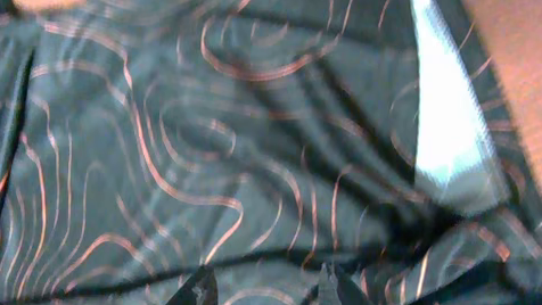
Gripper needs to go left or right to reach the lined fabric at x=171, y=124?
Left.
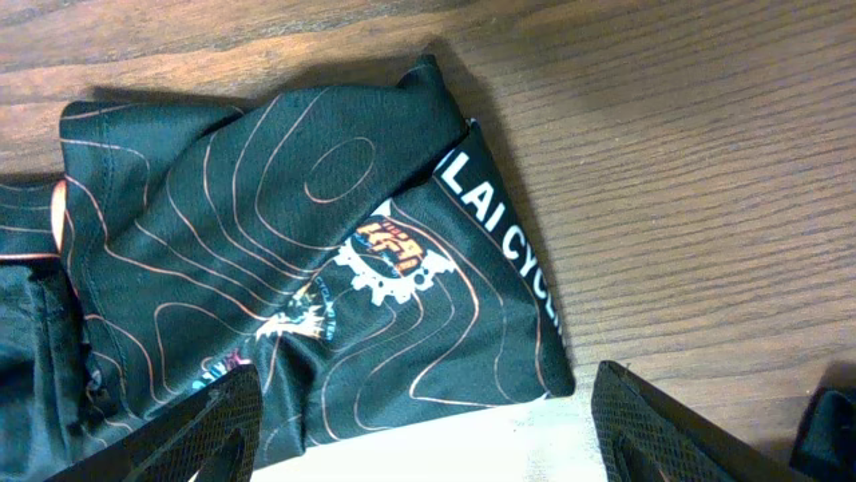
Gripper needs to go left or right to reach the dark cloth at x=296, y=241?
Left.
